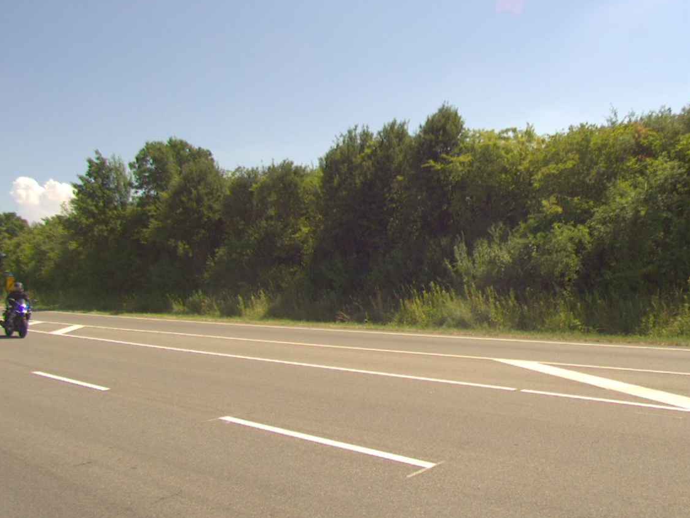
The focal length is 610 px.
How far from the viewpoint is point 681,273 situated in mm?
16299

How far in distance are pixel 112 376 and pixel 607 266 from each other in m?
14.5

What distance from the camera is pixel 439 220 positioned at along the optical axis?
24230 mm

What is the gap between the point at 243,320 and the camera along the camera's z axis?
26.1m

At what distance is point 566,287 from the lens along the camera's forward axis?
59.8 ft

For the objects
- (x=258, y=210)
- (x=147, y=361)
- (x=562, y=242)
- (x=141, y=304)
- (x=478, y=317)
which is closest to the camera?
(x=147, y=361)

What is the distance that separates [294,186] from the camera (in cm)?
2941

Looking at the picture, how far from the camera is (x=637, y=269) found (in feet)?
54.5

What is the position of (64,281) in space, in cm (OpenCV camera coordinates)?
(-2276, 183, 5264)

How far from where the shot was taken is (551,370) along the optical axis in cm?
977

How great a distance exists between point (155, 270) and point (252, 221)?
8144 millimetres

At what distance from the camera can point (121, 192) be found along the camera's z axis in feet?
142

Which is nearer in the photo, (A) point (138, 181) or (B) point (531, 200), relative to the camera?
(B) point (531, 200)

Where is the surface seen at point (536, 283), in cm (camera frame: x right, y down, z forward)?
(617, 78, 1926)

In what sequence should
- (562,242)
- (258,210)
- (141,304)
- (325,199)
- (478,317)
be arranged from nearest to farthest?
(562,242) → (478,317) → (325,199) → (258,210) → (141,304)

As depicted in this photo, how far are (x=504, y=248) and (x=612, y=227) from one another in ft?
14.1

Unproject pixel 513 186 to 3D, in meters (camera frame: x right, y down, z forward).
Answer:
(6.67, -2.77, 23.76)

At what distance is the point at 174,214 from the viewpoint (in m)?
34.6

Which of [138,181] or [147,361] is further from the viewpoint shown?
[138,181]

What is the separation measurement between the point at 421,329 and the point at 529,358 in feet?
24.2

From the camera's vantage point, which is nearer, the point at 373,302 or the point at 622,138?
the point at 622,138

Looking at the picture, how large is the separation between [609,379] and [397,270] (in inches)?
593

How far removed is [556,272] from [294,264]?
48.9 ft
